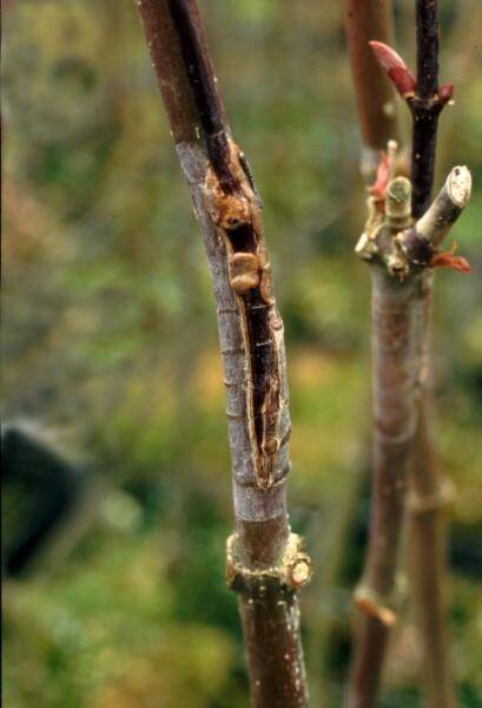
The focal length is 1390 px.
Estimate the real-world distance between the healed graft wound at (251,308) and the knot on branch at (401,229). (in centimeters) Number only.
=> 6.2
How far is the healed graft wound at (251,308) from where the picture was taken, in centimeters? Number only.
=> 24.2
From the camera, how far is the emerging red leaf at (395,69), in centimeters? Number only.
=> 27.1
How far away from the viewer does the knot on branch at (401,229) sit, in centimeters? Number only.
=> 29.2
